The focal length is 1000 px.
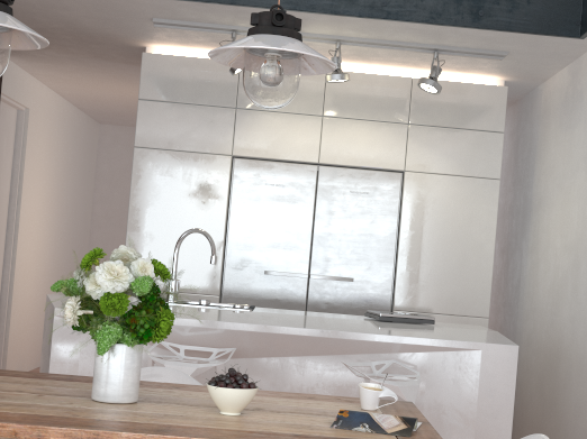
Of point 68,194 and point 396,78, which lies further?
point 68,194

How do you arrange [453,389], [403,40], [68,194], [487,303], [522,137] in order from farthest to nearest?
[68,194] > [522,137] > [487,303] > [403,40] > [453,389]

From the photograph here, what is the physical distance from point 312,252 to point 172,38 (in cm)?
162

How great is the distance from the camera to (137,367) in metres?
2.83

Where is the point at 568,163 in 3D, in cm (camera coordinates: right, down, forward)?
(162, -33, 582)

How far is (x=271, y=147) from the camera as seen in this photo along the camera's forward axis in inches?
257

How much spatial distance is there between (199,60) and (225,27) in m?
0.74

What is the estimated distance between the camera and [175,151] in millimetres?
6519

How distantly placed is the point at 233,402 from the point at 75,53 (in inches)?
194

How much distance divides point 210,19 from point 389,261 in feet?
6.36

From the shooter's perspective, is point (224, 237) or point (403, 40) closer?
point (403, 40)

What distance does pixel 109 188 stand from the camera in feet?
36.5

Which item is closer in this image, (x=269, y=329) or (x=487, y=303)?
(x=269, y=329)

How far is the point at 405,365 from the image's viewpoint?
14.7ft

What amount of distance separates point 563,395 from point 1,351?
4.74m

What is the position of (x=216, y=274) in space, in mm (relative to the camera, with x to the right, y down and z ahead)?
(-497, 358, 6483)

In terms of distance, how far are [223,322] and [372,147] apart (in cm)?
233

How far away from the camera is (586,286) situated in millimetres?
5230

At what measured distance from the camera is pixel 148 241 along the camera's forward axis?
6.49 m

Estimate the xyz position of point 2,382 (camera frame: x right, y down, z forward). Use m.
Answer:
(-0.88, 0.49, 3.05)

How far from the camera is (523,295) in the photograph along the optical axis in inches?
262

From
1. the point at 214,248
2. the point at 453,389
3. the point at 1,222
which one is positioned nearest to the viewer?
the point at 453,389

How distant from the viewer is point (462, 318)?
21.2 ft
